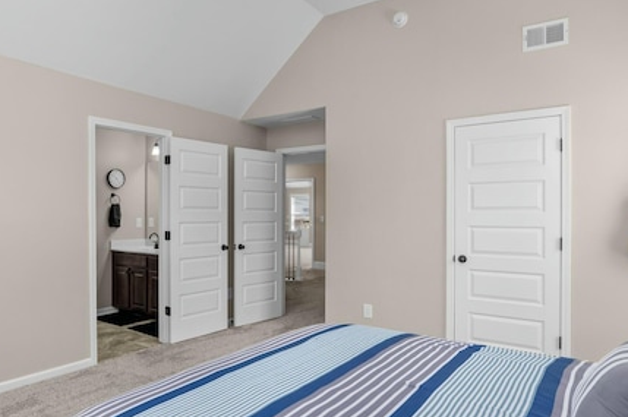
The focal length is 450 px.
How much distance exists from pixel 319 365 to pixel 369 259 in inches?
97.4

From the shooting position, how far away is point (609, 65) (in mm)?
3364

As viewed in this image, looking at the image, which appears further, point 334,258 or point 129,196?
point 129,196

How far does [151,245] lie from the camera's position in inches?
212

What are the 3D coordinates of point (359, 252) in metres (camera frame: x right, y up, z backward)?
(0.41, -0.41, -4.24)

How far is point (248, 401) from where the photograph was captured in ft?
4.52

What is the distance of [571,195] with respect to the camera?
11.3 ft

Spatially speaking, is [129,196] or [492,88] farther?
[129,196]

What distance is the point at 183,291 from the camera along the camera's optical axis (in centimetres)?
428

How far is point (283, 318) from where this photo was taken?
5299mm

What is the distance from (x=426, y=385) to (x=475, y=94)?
9.23 feet

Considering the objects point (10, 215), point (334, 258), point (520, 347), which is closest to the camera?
point (10, 215)

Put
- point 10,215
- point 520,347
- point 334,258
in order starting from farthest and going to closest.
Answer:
point 334,258 > point 520,347 > point 10,215

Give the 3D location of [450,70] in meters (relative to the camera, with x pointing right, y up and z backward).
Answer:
(1.11, 1.14, -3.88)

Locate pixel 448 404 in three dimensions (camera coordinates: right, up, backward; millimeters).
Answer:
(416, -618, -1451)

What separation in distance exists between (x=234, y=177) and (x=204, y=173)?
1.31 feet

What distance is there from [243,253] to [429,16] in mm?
2929

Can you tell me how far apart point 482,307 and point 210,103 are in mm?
3231

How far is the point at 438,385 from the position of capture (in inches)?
63.4

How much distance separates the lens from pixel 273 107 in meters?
4.87

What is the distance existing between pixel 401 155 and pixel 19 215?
314cm

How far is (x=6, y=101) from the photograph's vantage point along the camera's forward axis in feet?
9.79
